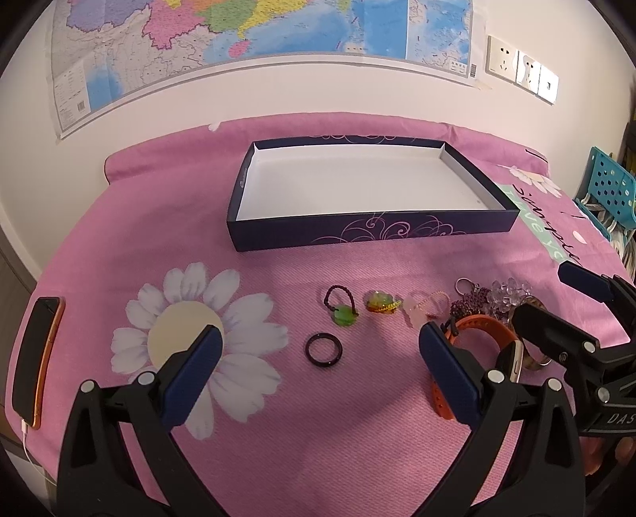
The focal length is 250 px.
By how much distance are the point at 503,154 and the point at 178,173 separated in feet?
2.111

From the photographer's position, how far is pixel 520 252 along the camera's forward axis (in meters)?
0.199

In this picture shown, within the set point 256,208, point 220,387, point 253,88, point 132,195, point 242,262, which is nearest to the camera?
point 220,387

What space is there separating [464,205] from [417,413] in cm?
24.1

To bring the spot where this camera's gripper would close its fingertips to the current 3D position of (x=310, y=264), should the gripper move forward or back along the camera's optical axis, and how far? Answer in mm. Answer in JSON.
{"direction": "forward", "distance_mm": 60}

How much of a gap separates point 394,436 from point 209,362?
0.340 ft

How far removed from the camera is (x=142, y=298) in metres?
0.162

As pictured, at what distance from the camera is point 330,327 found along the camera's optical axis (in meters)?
0.153

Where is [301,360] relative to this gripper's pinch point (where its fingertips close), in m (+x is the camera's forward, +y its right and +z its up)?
(0.007, -0.011, -0.027)

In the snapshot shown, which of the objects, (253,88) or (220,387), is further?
(253,88)

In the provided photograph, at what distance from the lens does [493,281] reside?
17.6 centimetres

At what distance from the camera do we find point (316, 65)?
0.309 meters

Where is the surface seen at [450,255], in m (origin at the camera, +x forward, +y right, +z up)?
(0.197, 0.117, 0.001)

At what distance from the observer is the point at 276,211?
0.774ft

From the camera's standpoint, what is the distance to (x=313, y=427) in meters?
0.109

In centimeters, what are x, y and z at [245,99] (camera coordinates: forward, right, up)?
(34.1, -12.8, 27.0)

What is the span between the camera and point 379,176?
0.288 meters

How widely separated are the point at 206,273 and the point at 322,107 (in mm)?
340

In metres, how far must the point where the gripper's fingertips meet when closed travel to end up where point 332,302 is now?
0.037

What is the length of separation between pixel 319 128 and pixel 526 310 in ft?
1.269

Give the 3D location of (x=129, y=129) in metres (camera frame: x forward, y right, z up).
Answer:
(0.330, -0.386, 0.258)

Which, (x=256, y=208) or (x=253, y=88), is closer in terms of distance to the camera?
(x=256, y=208)

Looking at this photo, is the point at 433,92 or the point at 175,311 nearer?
the point at 175,311

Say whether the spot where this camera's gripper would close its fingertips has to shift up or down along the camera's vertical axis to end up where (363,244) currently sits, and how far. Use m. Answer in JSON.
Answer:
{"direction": "up", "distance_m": 0.045}

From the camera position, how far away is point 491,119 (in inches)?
14.32

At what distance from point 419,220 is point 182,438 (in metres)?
0.236

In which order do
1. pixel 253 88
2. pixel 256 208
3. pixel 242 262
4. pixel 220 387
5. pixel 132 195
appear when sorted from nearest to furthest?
pixel 220 387 < pixel 242 262 < pixel 256 208 < pixel 132 195 < pixel 253 88
